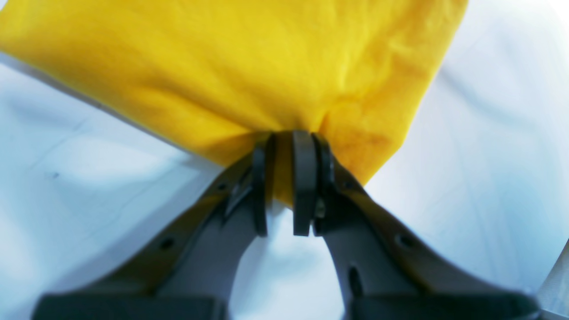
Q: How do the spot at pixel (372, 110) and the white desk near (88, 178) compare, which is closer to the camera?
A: The white desk near (88, 178).
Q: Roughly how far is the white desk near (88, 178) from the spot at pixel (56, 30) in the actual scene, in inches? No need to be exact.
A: About 2 in.
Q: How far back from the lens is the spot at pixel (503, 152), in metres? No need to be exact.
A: About 0.16 m.
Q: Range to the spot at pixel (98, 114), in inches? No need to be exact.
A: About 4 in.
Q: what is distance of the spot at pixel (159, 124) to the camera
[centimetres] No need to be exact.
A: About 10 cm.
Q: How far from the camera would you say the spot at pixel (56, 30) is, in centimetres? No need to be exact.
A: About 9 cm.
